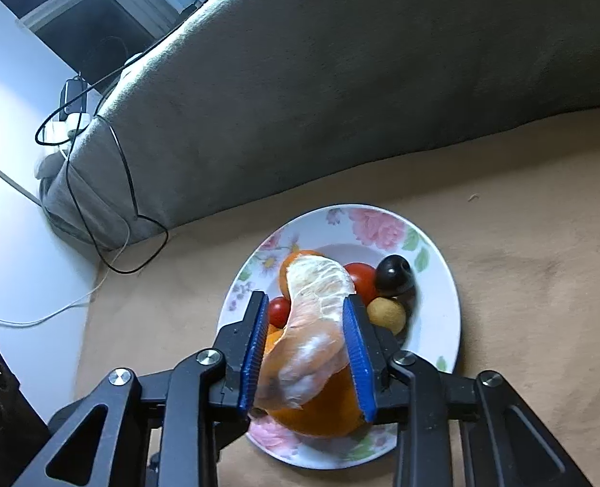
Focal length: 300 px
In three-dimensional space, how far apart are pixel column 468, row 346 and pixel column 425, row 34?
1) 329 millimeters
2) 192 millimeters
2)

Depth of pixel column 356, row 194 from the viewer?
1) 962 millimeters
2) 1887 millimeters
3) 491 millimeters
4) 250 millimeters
4)

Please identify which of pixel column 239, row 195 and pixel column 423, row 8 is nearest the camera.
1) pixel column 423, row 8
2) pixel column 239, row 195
1)

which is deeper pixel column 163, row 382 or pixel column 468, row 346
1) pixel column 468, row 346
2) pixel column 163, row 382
1)

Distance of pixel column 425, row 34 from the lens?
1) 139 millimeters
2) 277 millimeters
1)

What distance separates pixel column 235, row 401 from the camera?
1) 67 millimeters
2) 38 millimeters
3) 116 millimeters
1)

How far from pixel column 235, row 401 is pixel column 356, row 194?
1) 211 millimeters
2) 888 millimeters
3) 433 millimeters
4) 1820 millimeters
1)

